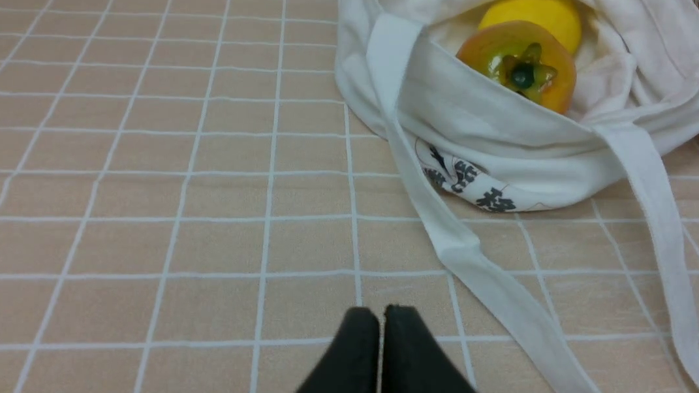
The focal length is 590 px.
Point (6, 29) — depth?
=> 47 cm
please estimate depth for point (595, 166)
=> 32 cm
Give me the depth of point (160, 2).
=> 51 cm
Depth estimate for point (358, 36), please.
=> 35 cm
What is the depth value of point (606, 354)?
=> 28 cm
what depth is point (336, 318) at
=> 28 cm
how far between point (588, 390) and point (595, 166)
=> 12 cm
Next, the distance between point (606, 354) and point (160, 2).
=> 44 cm
